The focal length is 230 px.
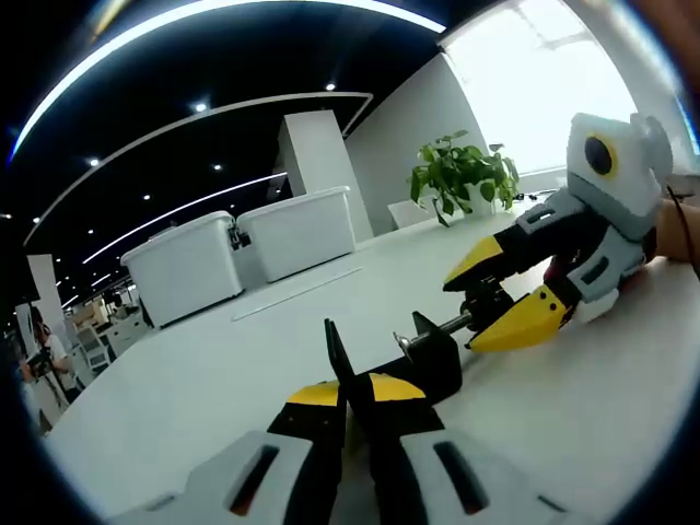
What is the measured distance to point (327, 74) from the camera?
2283mm

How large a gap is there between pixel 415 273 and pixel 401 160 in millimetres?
3357

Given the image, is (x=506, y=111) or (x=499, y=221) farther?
(x=506, y=111)

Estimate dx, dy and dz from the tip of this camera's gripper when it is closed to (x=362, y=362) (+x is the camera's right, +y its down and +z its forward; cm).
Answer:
(0.7, 2.2, 4.1)

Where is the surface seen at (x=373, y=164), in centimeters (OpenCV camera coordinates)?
(29.7, -184.9, 386.4)

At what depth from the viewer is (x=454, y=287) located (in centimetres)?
14.0

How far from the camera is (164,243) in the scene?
1.718 ft

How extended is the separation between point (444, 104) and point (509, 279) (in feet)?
9.581

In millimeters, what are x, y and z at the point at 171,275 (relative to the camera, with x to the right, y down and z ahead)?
(-580, 24, 549)

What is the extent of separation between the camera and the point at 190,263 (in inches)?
22.75

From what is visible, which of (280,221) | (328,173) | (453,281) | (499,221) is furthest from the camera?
(328,173)

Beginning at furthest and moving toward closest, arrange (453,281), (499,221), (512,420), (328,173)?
(328,173) > (499,221) > (453,281) > (512,420)

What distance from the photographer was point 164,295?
0.543m

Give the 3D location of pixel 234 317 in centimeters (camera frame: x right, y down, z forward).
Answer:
(-24.9, 10.2, 41.6)

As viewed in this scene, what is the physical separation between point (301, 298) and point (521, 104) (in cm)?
248.7

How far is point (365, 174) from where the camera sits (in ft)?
13.731

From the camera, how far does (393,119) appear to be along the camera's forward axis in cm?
302.7

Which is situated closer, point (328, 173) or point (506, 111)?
point (506, 111)

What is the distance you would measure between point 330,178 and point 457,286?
10.304ft

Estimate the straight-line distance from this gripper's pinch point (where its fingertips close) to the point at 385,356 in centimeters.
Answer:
5.0

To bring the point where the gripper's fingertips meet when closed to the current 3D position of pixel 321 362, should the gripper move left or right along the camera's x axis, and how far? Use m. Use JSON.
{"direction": "left", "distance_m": 0.028}

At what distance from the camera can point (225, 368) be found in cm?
20.7

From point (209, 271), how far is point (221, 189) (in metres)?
4.778

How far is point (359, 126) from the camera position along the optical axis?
3.829 metres

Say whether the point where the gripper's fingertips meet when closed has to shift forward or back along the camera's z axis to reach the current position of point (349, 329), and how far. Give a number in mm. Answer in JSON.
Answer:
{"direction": "forward", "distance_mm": 106}

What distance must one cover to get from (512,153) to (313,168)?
8.061ft

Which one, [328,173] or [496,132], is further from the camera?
[328,173]
